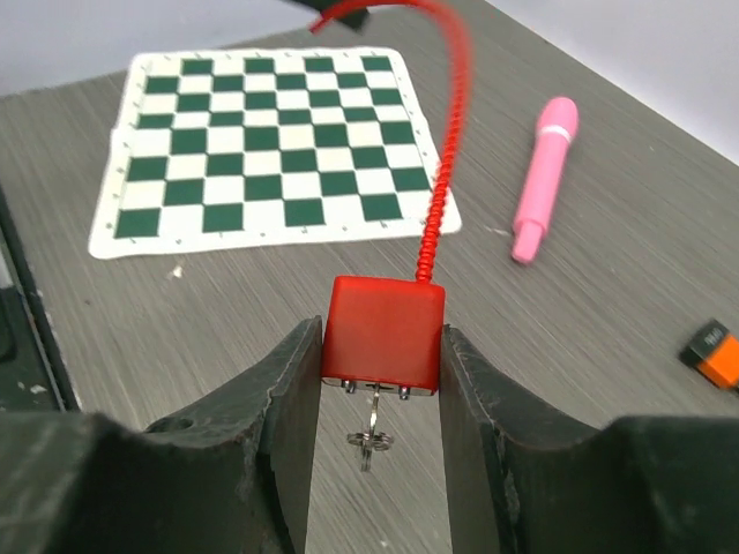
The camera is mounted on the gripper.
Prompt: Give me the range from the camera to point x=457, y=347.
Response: 0.118 meters, roughly.

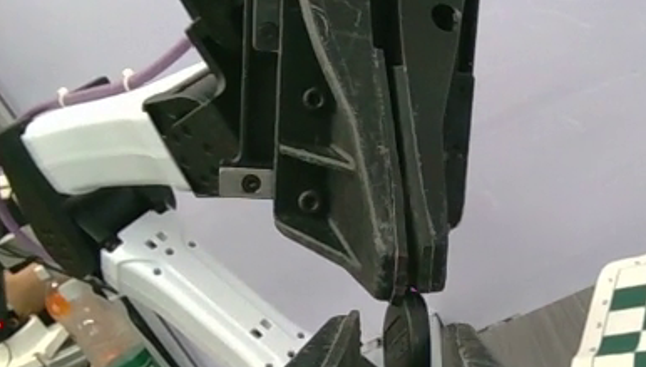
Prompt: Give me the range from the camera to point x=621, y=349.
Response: 0.611 meters, roughly.

